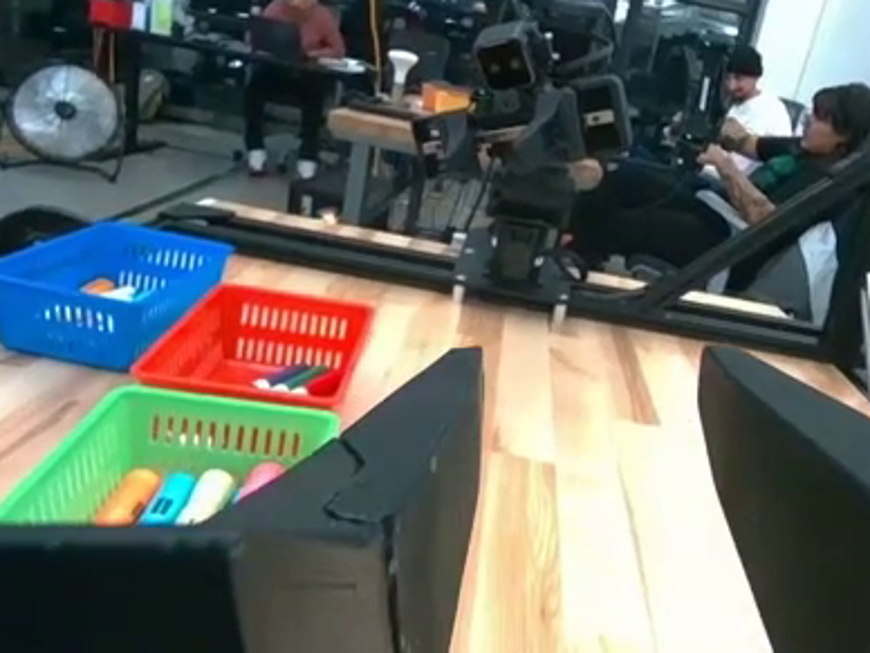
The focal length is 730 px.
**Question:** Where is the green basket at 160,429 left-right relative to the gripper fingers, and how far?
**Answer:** 199 mm left.

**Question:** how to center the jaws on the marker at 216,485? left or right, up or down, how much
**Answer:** 167 mm left, 173 mm down.

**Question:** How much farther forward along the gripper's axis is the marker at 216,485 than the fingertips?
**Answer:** ~200 mm.

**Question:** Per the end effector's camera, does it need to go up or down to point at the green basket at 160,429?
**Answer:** Down.

